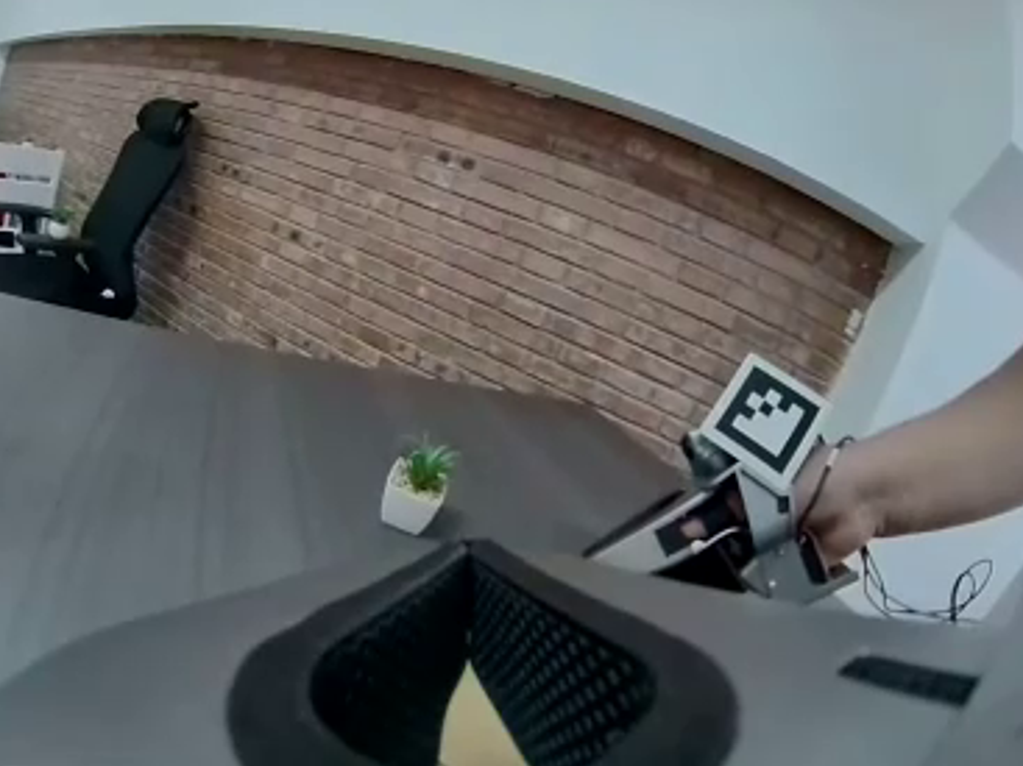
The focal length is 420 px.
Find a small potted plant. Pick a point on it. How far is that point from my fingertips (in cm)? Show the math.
Where the fingertips would meet: at (486, 528), depth: about 11.0 cm
Small potted plant: at (416, 483), depth: about 36.6 cm
Ahead = object depth - fingertip depth = 36.6 - 11.0 = 25.6 cm
Right of the fingertips: about -4.5 cm
Down from the fingertips: about 8.1 cm
Distance = sqrt(ahead^2 + right^2 + down^2) = sqrt(25.6^2 + (-4.5)^2 + 8.1^2) = 27.2 cm
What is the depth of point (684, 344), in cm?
92.8
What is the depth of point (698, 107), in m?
0.740
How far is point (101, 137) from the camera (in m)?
1.570
